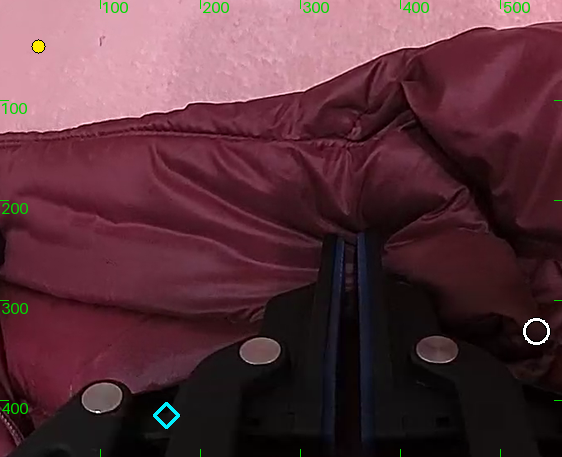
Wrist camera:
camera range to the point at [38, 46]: 20.7 centimeters
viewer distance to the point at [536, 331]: 8.3 centimeters
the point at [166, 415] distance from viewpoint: 7.6 centimeters
